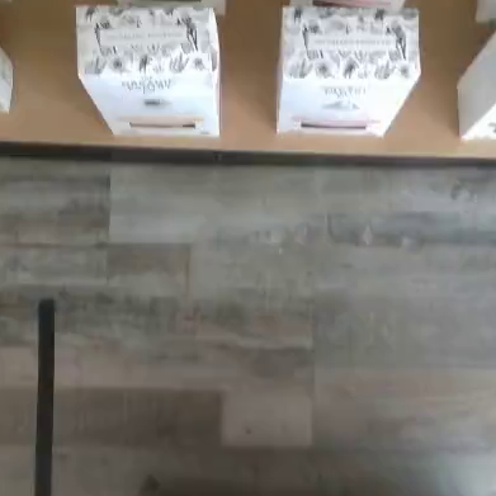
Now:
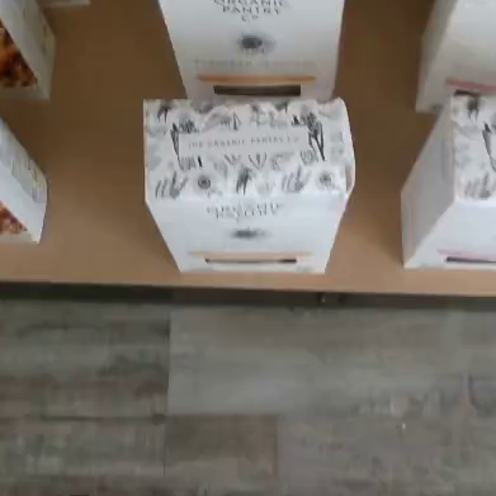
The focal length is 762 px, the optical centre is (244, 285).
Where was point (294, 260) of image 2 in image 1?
[194, 125]
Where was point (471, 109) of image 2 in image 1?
[296, 16]
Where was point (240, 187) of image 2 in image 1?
[142, 67]
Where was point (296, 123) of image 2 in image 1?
[178, 23]
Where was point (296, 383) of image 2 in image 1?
[203, 221]
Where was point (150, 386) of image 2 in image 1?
[95, 222]
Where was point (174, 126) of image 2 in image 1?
[96, 24]
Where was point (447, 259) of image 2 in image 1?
[301, 125]
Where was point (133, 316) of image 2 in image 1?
[82, 171]
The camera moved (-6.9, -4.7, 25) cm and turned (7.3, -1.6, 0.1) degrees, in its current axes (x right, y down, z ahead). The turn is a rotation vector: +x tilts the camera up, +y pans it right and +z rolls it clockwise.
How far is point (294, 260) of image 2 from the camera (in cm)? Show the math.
Match in image 1: (194, 125)
Lens distortion: small
Corrected for the turn = (194, 125) rotated by (-7.3, 1.6, -0.1) degrees = (216, 224)
Parallax in x = 216 - 294 = -78 px
Pixels from centre = 216 - 244 = -28 px
Depth = (focal length * move right - pixels from centre * move ahead) / parallax = (762 * (-6.9) - (-28) * 25) / (-78) = (-5257.8 - (-700)) / (-78) = -4557.8 / (-78) = 58.4 cm
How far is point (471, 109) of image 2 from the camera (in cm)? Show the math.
Match in image 1: (296, 16)
Lens distortion: small
Corrected for the turn = (296, 16) rotated by (-7.3, 1.6, -0.1) degrees = (315, 120)
Parallax in x = 315 - 471 = -156 px
Pixels from centre = 315 - 244 = 71 px
Depth = (focal length * move right - pixels from centre * move ahead) / parallax = (762 * (-6.9) - 71 * 25) / (-156) = (-5257.8 - 1775) / (-156) = -7032.8 / (-156) = 45.1 cm
